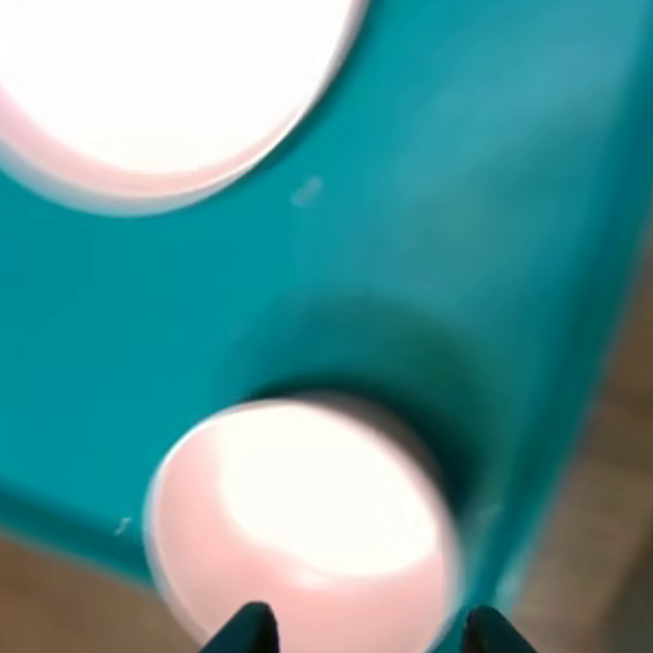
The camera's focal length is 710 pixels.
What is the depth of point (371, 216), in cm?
27.2
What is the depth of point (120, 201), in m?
0.294
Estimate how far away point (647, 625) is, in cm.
29.0
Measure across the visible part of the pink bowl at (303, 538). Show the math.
Actual size ≈ 12.4 cm
Edges: (161, 463), (448, 619)
Size in pixels = √((448 - 161)² + (619 - 463)²) = 327 px
